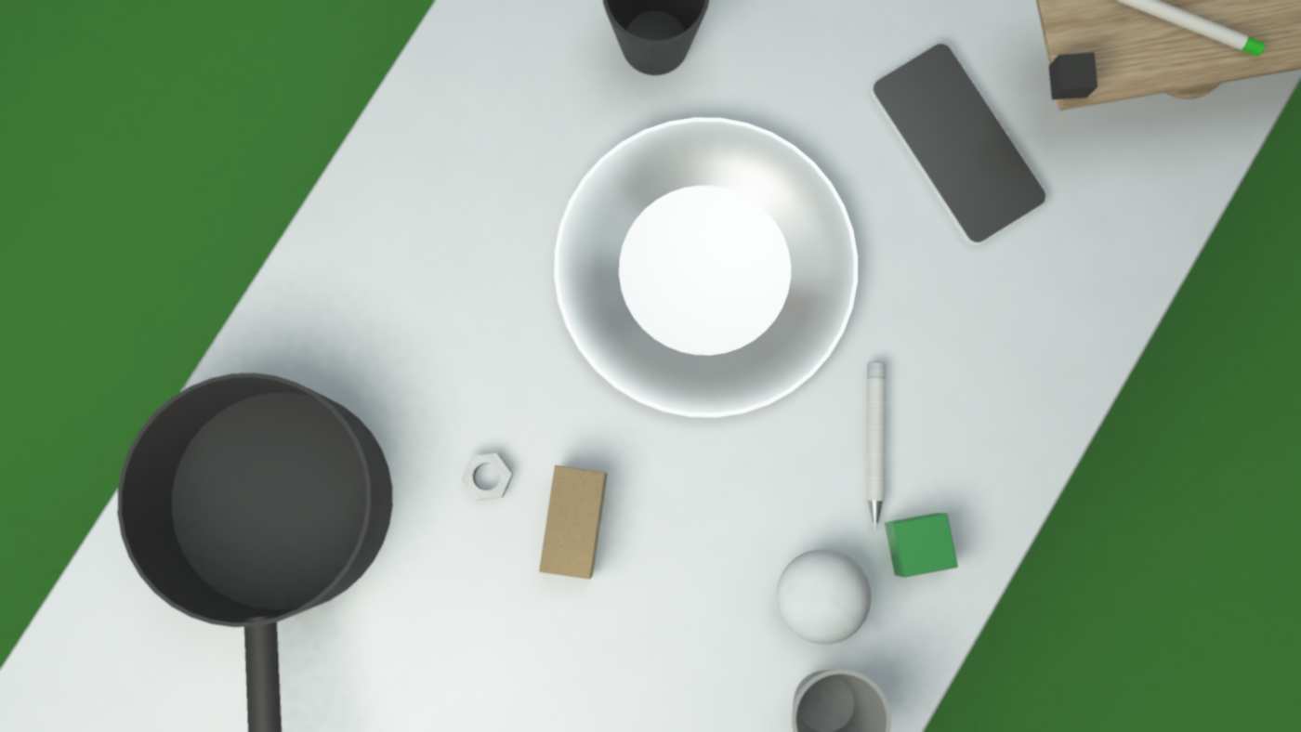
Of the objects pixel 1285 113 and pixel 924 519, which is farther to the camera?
pixel 1285 113

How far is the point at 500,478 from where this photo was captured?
3.317 feet

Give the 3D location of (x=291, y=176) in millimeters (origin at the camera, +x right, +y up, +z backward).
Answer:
(-452, 239, -1751)

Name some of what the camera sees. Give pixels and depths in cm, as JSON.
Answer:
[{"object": "pot", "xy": [253, 511], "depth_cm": 102.1}, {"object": "marker", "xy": [875, 438], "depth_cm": 101.8}]

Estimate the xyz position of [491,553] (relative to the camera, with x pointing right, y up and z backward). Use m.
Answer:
(-0.117, -0.138, -1.022)

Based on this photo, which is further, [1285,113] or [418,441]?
[1285,113]

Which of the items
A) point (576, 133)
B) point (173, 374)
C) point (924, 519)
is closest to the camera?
point (924, 519)

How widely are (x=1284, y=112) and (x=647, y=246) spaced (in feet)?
3.626

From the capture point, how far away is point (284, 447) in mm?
1026

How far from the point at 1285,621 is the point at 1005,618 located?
1.122 ft

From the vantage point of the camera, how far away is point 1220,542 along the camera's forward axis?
1706 millimetres

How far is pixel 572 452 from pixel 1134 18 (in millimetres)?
500

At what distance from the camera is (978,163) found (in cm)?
104.5

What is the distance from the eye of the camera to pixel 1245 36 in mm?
948

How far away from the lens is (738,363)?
1029 mm

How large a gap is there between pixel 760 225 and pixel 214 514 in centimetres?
45.7

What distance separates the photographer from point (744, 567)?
1022mm

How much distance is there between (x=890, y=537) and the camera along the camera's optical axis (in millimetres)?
1008
